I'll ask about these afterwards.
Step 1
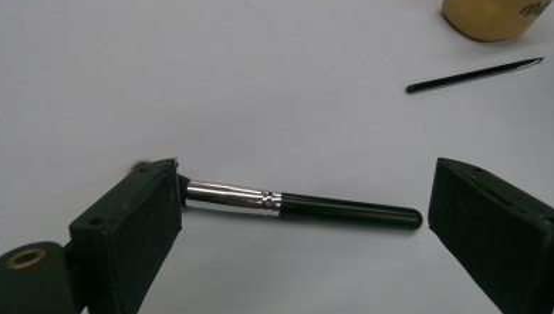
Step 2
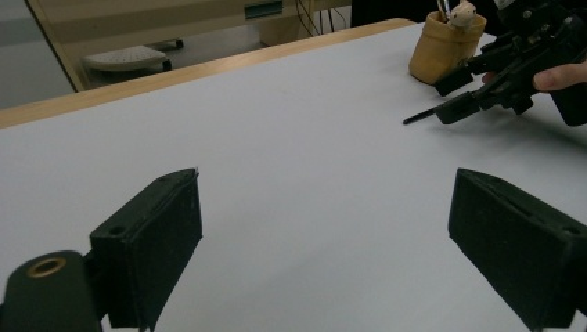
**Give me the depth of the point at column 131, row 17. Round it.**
122cm.

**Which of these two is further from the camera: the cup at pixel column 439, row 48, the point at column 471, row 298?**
The cup at pixel column 439, row 48.

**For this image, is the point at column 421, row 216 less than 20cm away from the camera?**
No.

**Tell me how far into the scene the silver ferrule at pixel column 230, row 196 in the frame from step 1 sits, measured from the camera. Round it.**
15cm.

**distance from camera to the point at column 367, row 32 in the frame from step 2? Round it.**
62cm.

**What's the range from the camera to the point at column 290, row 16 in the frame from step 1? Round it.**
27cm.

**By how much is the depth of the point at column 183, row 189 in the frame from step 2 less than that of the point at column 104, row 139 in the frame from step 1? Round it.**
9cm.

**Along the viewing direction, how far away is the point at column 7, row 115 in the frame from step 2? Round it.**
38cm.

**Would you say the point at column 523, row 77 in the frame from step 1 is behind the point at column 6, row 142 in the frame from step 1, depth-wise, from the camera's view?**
Yes.

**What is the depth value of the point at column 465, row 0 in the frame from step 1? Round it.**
27cm.

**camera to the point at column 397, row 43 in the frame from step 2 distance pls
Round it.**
53cm.

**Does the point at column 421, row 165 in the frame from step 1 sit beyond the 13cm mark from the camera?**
Yes.

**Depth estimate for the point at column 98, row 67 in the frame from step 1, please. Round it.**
21cm.

